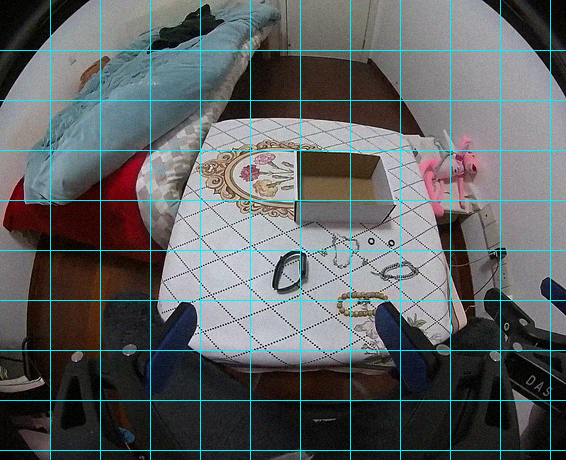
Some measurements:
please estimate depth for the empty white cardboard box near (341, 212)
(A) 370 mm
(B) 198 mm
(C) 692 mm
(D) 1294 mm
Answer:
A
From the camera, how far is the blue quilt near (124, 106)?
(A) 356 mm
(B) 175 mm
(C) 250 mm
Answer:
A
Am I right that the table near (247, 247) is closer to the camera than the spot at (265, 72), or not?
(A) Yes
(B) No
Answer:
A
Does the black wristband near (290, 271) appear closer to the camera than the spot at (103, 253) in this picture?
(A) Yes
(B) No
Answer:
A
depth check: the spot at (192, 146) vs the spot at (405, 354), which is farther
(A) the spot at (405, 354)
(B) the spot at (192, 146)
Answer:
B
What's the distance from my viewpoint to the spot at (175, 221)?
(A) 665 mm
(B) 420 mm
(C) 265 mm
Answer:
B
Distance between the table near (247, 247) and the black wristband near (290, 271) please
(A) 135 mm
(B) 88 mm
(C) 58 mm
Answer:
B
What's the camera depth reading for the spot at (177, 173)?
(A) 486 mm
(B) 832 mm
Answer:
A
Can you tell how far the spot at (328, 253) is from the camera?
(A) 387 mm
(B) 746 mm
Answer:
A
